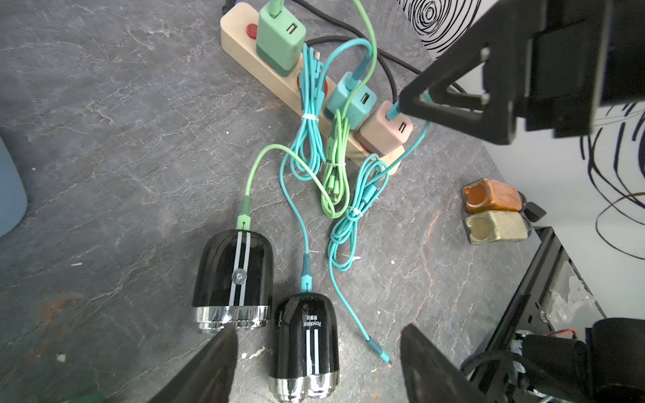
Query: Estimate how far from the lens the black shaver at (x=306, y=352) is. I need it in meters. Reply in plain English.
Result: The black shaver at (x=306, y=352) lies at roughly 0.168 meters from the camera.
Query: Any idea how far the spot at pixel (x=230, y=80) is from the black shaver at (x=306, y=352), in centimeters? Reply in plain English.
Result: The black shaver at (x=306, y=352) lies at a distance from the spot at pixel (x=230, y=80) of about 26.4 centimeters.
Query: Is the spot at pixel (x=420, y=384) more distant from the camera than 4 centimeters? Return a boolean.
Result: True
